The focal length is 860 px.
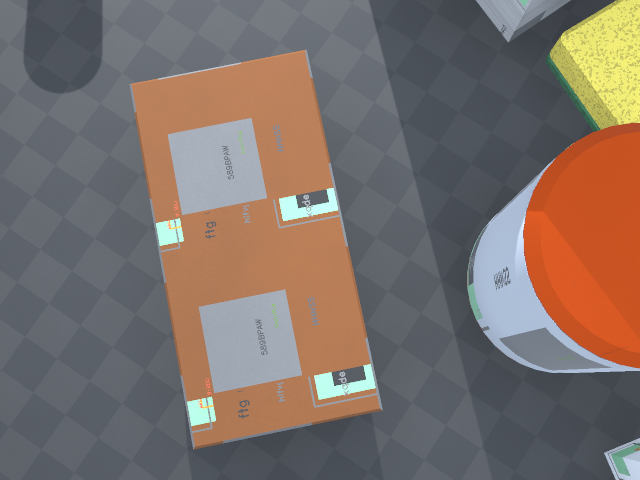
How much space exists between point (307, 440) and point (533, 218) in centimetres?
14.6

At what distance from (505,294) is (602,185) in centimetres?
5.4

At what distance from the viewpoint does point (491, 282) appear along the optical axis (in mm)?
305

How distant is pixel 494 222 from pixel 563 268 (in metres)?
0.075

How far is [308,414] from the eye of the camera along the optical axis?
27.2 centimetres

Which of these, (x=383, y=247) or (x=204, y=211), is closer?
(x=204, y=211)

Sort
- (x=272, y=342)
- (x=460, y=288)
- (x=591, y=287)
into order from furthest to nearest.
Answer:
(x=460, y=288) → (x=272, y=342) → (x=591, y=287)

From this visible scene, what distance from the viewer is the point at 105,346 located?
0.355 m

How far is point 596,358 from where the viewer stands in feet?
0.833

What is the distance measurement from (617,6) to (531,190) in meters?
0.132

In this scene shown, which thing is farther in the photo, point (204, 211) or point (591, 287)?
point (204, 211)

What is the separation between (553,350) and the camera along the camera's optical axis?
0.920 ft

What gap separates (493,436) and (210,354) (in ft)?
0.444

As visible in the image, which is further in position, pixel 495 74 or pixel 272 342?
pixel 495 74

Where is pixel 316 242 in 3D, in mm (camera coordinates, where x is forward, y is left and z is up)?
(281, 1, -1)

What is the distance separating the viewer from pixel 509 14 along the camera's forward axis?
0.357 metres

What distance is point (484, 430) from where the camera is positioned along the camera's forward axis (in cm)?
34.9

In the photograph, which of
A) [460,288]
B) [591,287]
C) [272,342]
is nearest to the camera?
[591,287]

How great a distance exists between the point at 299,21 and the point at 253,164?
0.117 m

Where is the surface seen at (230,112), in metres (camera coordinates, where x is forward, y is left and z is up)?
(0.289, 0.030, 0.043)

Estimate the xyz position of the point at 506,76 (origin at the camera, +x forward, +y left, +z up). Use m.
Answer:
(0.373, -0.081, 0.071)

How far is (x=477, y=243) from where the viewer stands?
1.139ft

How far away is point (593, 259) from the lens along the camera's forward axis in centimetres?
24.9
